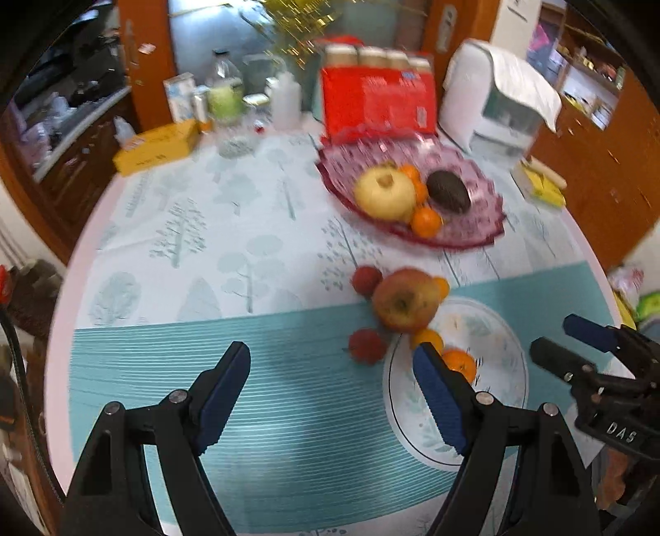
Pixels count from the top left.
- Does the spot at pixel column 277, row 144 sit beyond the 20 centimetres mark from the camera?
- Yes
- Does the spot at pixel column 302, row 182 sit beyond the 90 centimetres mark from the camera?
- No
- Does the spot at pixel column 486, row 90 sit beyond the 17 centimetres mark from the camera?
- Yes
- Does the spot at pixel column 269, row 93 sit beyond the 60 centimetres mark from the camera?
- No
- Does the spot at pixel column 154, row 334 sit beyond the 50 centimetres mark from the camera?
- No
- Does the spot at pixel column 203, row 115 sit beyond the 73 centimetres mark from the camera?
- No
